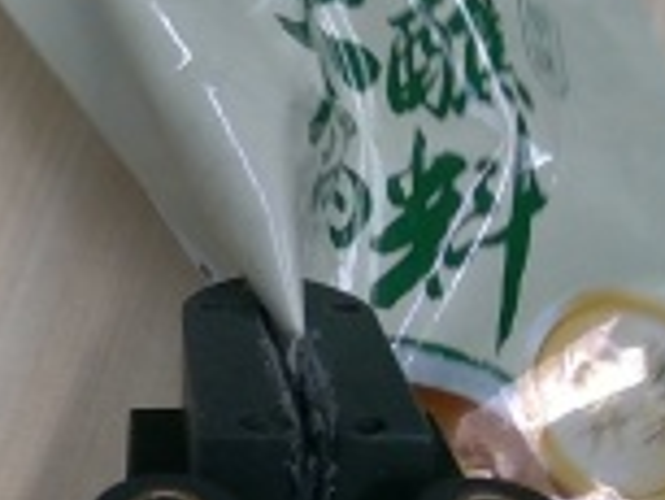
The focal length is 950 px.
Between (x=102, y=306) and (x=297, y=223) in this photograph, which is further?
(x=102, y=306)

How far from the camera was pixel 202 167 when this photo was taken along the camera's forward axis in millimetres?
94

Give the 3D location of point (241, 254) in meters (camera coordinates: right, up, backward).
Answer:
(-0.009, 0.000, -0.095)

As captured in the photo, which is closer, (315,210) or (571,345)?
(315,210)

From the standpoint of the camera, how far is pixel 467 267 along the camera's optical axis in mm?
111

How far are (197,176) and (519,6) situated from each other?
0.073 meters

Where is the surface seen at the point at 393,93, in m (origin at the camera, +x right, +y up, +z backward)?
(0.007, 0.019, -0.117)

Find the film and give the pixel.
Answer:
(397, 63)

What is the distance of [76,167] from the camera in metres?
0.139

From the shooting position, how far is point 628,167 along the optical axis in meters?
0.151

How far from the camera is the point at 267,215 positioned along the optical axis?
94mm

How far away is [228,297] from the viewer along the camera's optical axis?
9.7 centimetres

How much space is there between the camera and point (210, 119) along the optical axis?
94mm

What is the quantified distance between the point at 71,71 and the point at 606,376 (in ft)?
0.256

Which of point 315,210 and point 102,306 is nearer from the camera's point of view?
point 315,210

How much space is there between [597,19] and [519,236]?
54 mm

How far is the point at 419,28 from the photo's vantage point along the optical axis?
0.403ft

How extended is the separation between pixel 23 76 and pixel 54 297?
0.039 metres
